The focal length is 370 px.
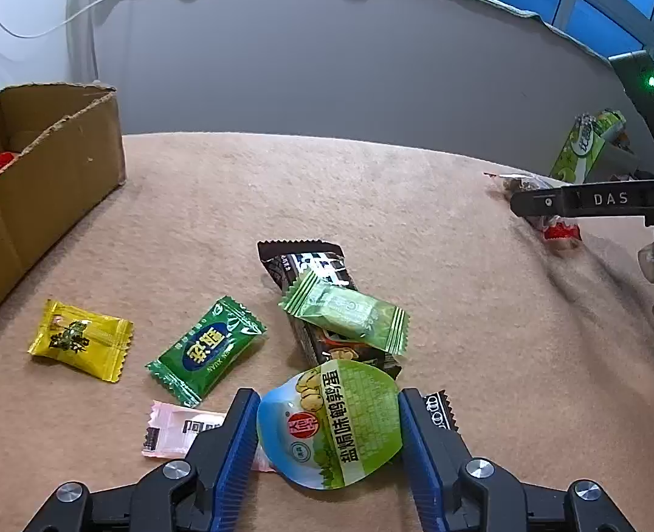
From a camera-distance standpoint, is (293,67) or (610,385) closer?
(610,385)

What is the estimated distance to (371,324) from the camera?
13.4 centimetres

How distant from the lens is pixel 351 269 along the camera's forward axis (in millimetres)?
190

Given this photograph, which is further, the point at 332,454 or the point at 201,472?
the point at 332,454

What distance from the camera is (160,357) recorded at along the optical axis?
133mm

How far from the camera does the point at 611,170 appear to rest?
2.377 feet

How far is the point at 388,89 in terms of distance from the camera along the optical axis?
672 mm

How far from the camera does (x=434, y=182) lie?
0.277 m

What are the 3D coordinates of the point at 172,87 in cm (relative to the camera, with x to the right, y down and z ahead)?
(-28.5, -33.9, 60.2)

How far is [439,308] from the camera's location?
7.13 inches

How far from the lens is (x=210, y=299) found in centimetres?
16.1

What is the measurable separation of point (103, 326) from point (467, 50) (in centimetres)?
76.7

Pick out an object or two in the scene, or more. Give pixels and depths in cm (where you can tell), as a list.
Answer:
- box (1, 237)
- round cup (332, 433): 10.4 cm
- pale green packet (345, 316): 13.3 cm
- tan blanket (518, 354): 16.7 cm
- brown bar (306, 263): 16.2 cm
- pink wrapper (180, 430): 11.2 cm

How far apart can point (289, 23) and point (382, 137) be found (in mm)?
304

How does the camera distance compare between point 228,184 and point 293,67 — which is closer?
point 228,184

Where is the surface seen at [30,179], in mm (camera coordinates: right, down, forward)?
(-140, -45, 133)

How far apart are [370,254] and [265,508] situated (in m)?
0.137

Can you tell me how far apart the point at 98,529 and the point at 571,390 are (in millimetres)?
203
